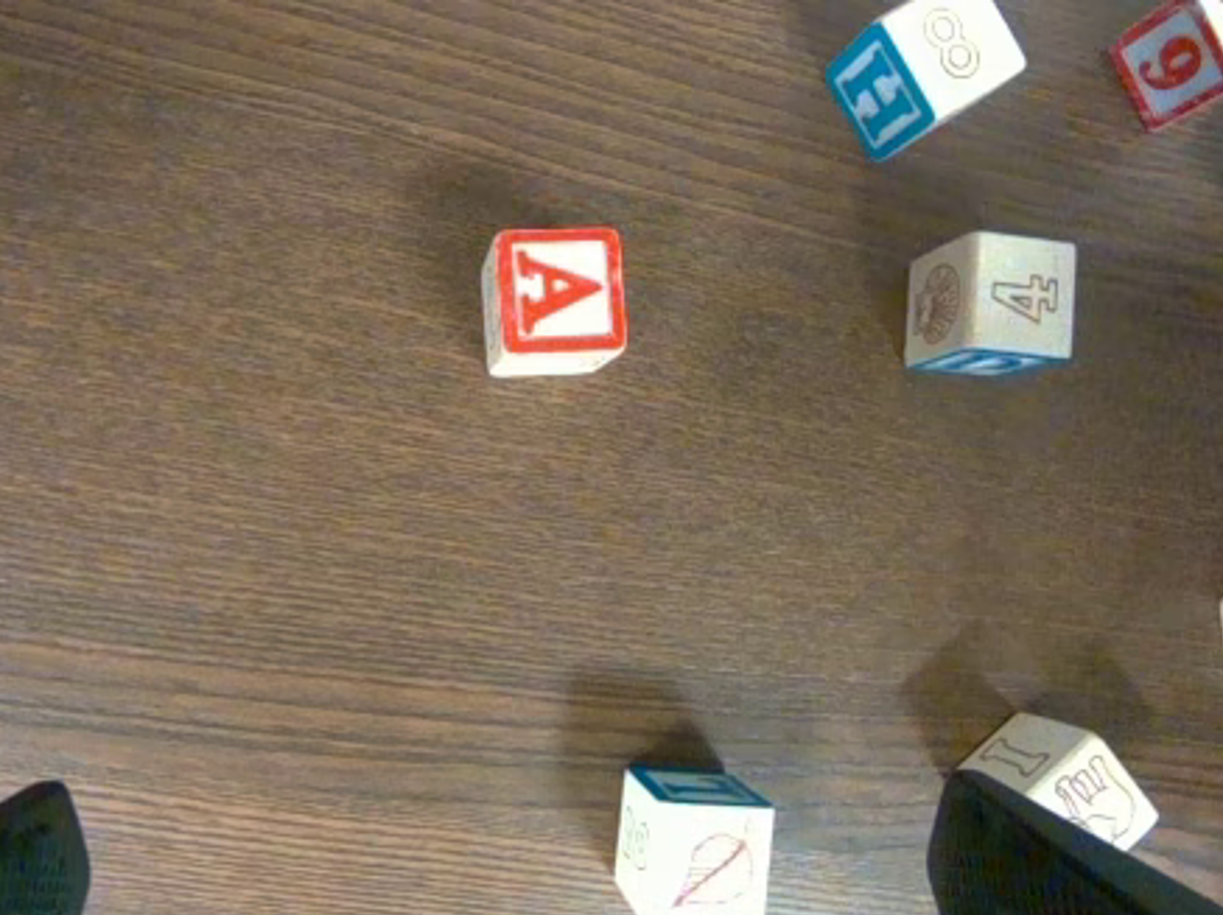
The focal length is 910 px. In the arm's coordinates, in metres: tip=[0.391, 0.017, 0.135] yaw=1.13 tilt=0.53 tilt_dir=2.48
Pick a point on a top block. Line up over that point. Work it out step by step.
Top block: pixel (933, 57)
Where the gripper would land: (440, 664)
Gap right in the picture ≈ 0.122 m
Gap up in the picture ≈ 0.156 m
Picture right, in the arm's axes = (cos(yaw), sin(yaw)) = (cos(1.13), sin(1.13)) = (0.427, 0.904)
Picture up, in the arm's axes = (-sin(yaw), cos(yaw)) = (-0.904, 0.427)
Move = gap right * picture right + gap up * picture up = 0.122 * (0.427, 0.904) + 0.156 * (-0.904, 0.427) = (-0.089, 0.177) m
Target = tip + move = (0.391, 0.017) + (-0.089, 0.177) = (0.302, 0.194) m
Distance to move = sqrt((-0.089)^2 + 0.177^2) = 0.198 m
Lined up before moving (within 0.02 m)? 0.198 >= 0.02, so no
